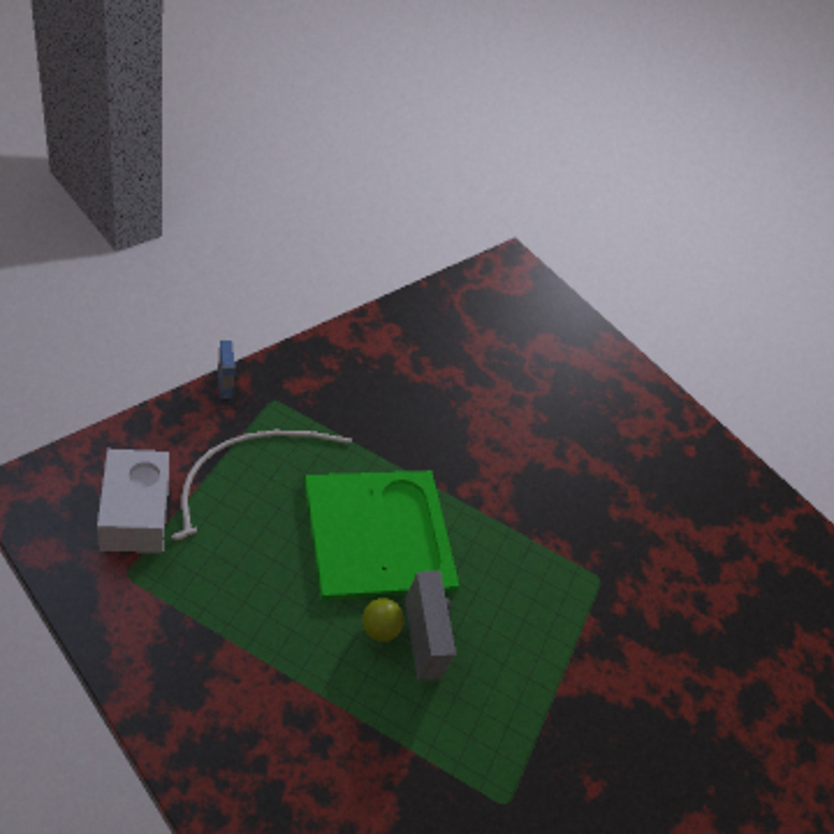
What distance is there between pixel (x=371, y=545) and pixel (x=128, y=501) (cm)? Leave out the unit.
26.5

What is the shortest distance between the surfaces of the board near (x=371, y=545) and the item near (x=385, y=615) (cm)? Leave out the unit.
1.7

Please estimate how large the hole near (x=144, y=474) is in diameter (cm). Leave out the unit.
3.2

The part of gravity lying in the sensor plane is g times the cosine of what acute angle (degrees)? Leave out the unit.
50

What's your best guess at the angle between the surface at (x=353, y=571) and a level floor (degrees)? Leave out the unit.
0

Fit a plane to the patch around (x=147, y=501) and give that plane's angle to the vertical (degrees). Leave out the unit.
90

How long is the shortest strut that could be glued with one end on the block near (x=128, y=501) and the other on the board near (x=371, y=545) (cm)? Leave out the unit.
15.3

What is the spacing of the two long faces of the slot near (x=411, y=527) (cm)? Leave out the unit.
5.3

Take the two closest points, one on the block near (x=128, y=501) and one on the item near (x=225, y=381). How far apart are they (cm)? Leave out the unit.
13.0

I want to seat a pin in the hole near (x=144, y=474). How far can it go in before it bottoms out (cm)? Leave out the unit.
1.0

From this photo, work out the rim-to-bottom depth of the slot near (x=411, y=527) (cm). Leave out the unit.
0.7

